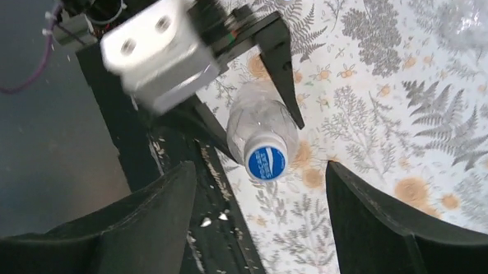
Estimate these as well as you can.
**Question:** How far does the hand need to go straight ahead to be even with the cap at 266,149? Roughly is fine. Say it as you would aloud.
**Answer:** Four centimetres

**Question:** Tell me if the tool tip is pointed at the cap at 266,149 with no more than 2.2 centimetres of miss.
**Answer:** Nope

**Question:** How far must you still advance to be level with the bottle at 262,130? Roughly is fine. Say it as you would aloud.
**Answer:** Seven centimetres

